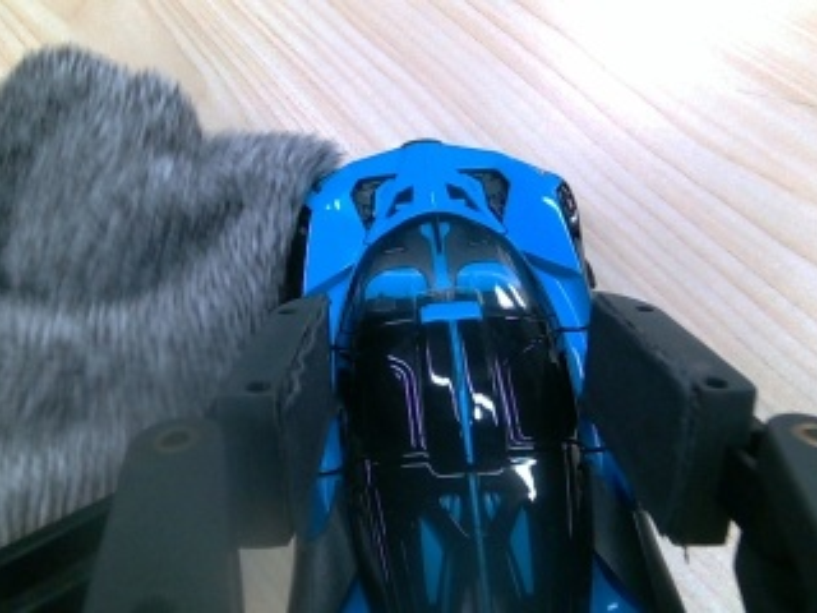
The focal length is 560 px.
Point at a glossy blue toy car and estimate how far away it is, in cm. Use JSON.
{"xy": [442, 251], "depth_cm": 10.7}
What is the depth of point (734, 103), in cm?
17.4
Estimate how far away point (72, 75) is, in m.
0.13
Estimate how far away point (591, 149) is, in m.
0.17
